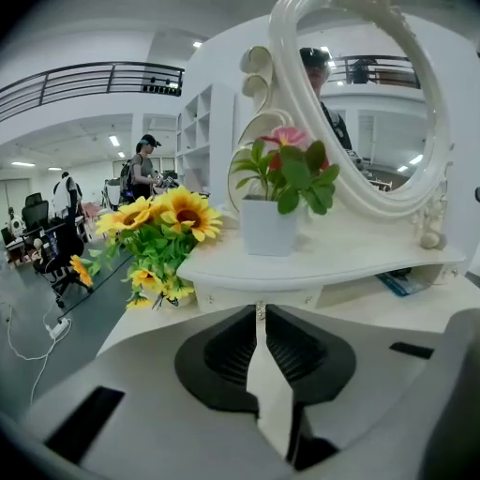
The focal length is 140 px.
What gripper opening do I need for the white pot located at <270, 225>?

6.3 cm

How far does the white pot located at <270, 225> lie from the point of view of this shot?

15.2 cm

